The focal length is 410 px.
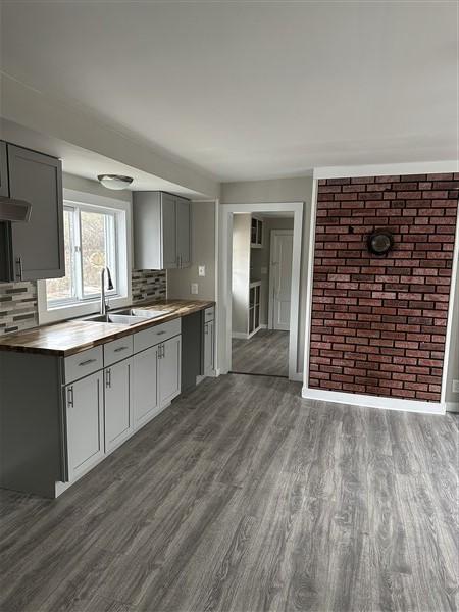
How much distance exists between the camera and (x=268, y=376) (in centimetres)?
500

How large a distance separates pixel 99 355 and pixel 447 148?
3020 millimetres

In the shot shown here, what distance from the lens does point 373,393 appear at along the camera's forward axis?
4.10 m

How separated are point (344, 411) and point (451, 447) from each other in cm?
97

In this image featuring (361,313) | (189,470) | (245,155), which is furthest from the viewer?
(361,313)

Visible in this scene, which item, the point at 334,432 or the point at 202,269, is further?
the point at 202,269

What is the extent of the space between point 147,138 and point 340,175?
6.37 feet

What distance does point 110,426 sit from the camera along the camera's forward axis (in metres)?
2.94

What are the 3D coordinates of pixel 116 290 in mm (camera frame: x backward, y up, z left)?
(-4199, 162, 1156)

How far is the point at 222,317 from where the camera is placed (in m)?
5.01

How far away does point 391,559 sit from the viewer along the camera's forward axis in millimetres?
2061

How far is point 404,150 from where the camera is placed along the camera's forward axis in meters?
3.24

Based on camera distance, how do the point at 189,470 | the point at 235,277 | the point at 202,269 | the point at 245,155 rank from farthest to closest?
the point at 235,277 → the point at 202,269 → the point at 245,155 → the point at 189,470

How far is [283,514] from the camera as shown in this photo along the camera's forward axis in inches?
94.7

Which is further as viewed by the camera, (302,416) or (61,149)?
(302,416)

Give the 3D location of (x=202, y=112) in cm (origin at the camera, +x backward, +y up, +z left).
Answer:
(-239, 113, 16)

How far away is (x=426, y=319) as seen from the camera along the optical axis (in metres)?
3.86

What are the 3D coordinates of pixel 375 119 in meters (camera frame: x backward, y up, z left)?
(-2.49, 1.13, -0.89)

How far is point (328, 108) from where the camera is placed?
2297mm

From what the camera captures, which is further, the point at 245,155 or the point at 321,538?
the point at 245,155

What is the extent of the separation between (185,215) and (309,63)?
303 centimetres

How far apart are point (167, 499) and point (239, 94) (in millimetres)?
2363

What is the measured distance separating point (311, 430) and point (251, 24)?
299cm
